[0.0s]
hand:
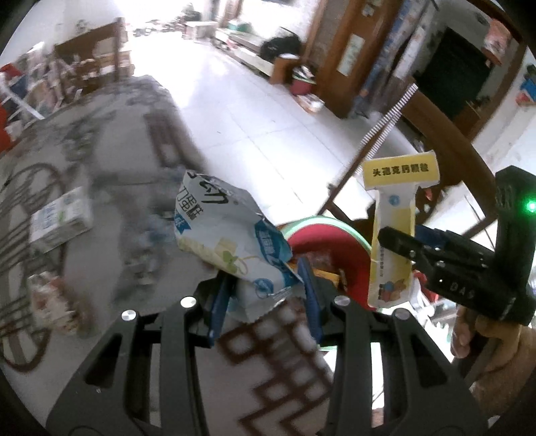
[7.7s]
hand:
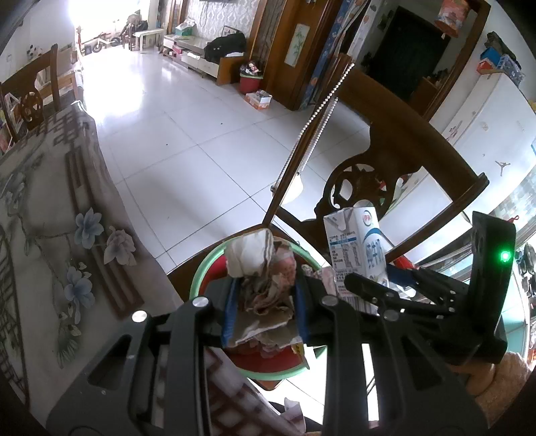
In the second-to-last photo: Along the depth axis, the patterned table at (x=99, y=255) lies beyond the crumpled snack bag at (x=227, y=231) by 10.0 centimeters.
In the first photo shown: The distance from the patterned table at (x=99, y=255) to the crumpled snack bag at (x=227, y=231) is 22.3 centimeters.
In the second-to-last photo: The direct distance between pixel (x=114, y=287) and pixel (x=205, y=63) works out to 308.1 centimeters.
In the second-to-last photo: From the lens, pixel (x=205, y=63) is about 227.0 centimeters away.
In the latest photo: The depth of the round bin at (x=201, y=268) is 29.6 centimeters.
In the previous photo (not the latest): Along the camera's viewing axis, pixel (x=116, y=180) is 25.5 centimeters out.
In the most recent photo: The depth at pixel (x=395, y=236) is 133.3 centimeters.
